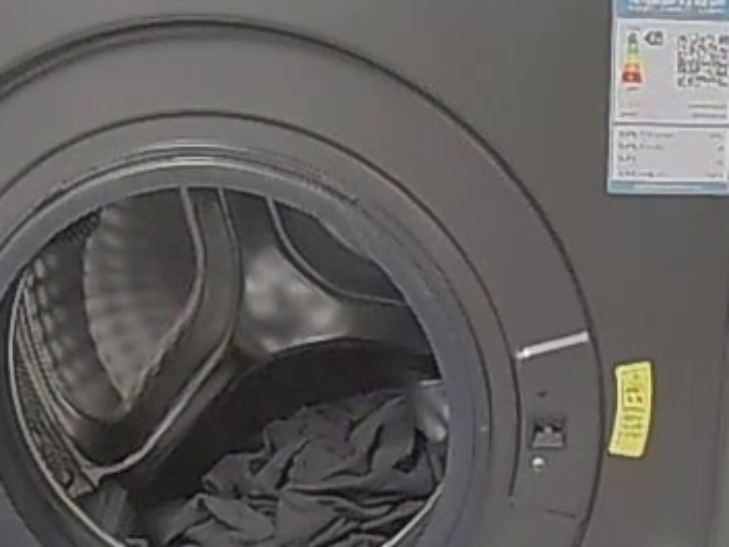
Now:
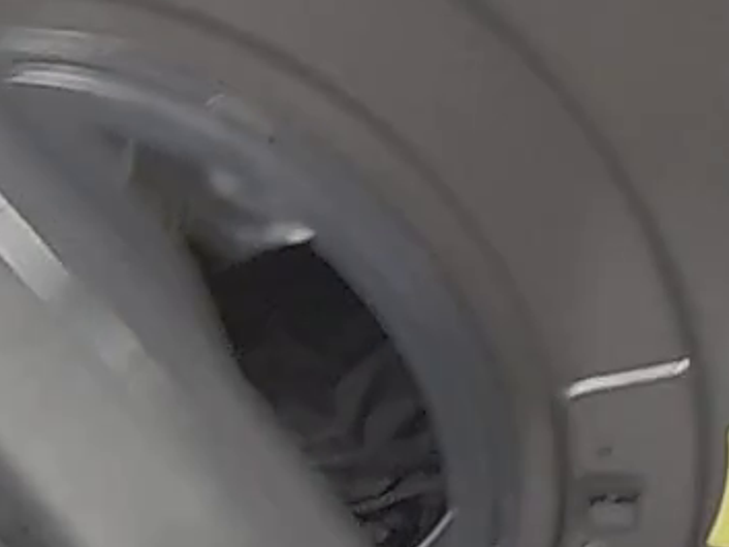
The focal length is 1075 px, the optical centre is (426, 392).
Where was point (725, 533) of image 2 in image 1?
[618, 444]
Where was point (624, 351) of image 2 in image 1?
[551, 328]
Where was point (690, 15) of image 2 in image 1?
[577, 130]
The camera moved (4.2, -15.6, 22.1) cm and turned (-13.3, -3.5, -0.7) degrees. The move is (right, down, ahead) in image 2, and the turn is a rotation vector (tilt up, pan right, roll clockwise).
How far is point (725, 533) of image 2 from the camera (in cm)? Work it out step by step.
Match in image 1: (618, 444)
Lens distortion: too large to triangulate
Estimated depth ~ 36.3 cm
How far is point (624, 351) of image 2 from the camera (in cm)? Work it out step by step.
Match in image 1: (551, 328)
Lens distortion: small
Corrected for the turn = (551, 328) rotated by (13.3, 3.5, 0.7) degrees = (628, 69)
Disparity in y = 69 - 351 = -282 px
Pixels from centre = 69 - 392 = -323 px
Depth = (focal length * move down - pixels from centre * move ahead) / disparity = (1075 * (-15.6) - (-323) * 22.1) / (-282) = (-16770 - (-7138.3)) / (-282) = -9631.7 / (-282) = 34.2 cm
